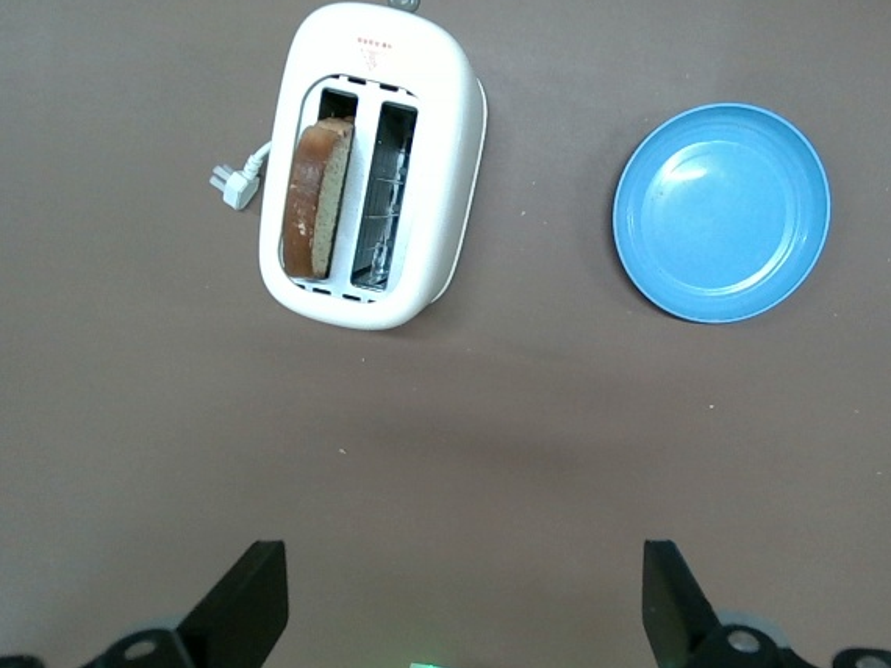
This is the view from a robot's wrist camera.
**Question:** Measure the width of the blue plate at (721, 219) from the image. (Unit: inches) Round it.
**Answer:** 8 inches

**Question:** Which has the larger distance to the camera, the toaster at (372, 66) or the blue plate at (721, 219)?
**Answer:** the blue plate

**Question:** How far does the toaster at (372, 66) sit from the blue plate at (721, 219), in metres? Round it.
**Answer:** 0.34 metres

